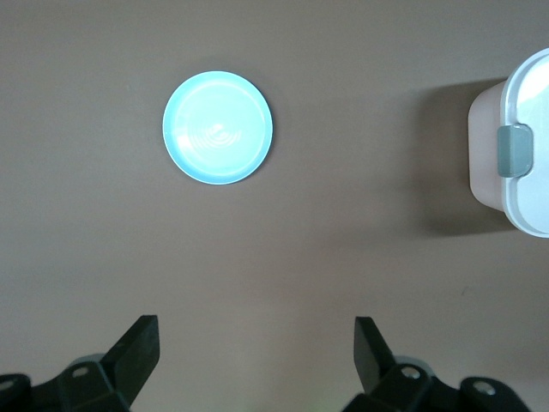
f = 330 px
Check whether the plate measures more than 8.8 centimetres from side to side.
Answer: Yes
